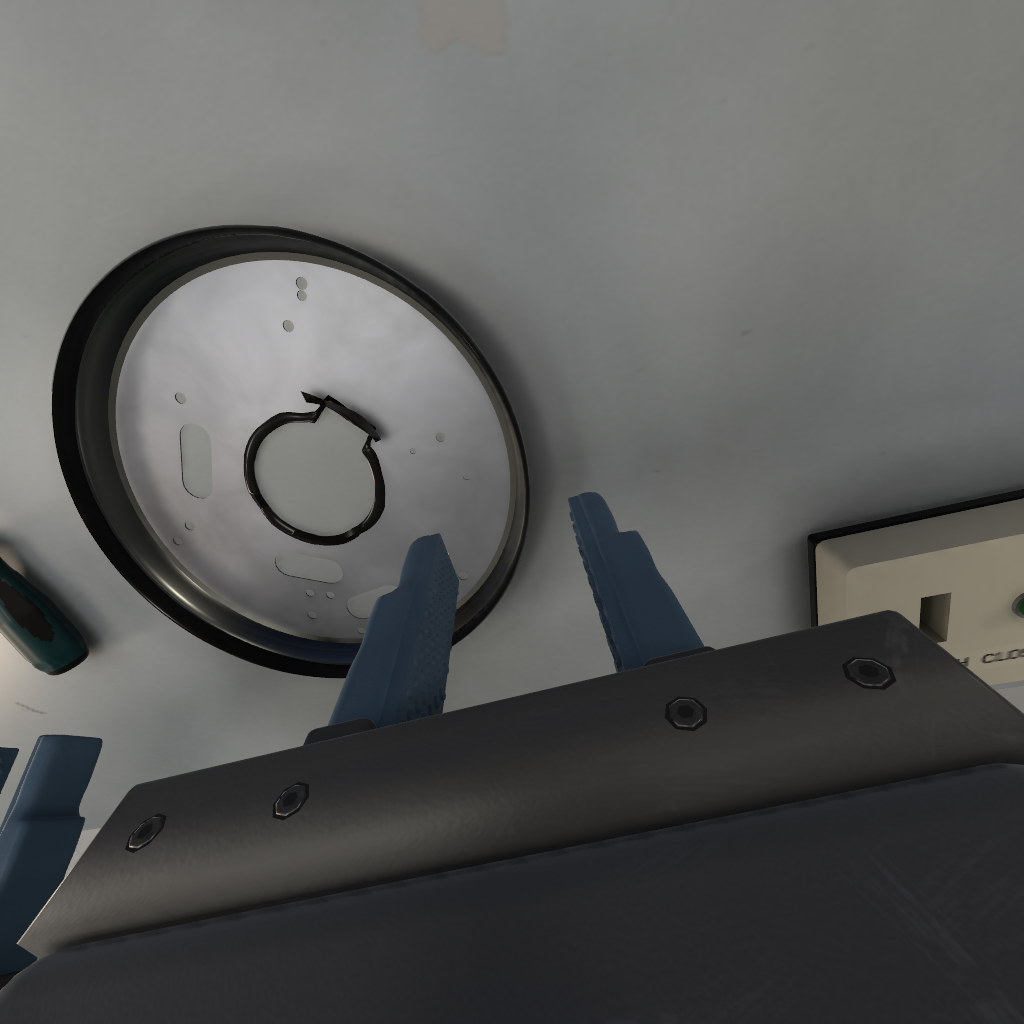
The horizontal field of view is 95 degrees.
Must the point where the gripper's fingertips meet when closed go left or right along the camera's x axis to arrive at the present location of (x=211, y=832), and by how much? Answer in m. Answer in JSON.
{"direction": "left", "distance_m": 0.037}

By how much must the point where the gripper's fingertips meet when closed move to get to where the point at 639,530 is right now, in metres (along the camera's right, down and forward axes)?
(0.071, 0.001, 0.110)

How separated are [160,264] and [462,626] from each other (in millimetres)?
228

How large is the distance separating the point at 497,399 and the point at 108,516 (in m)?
0.226

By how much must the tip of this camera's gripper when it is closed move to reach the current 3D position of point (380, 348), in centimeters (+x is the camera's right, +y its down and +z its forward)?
(-6.4, -8.9, 7.6)

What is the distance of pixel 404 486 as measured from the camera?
10.16 inches

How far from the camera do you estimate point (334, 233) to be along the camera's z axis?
0.210 metres

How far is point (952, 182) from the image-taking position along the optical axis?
19.1 cm

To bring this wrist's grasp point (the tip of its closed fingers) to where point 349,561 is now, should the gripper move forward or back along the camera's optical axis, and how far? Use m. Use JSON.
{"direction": "forward", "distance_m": 0.127}

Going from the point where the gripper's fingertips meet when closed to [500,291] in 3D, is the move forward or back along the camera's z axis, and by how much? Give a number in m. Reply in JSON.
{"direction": "forward", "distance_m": 0.064}

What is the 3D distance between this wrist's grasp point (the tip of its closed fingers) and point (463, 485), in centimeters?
10.9

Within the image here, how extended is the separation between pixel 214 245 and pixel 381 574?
17.9 centimetres

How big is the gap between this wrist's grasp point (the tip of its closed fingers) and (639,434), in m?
0.120

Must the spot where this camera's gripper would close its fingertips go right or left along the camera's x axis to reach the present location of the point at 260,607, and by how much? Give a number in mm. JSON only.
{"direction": "left", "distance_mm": 159}

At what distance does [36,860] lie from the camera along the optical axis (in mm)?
171

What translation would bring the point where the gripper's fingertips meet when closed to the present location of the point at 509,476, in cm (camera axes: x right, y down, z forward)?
(-0.1, -2.8, 10.0)

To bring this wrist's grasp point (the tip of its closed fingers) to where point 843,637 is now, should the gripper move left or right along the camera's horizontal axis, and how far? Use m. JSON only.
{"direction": "right", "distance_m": 0.041}

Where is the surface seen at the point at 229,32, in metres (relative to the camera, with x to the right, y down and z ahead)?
(-0.111, -0.188, 0.184)

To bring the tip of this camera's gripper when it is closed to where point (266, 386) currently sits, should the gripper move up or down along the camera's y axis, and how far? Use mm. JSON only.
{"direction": "up", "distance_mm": 73}

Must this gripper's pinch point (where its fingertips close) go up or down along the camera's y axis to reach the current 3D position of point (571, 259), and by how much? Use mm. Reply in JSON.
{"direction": "up", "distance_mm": 122}
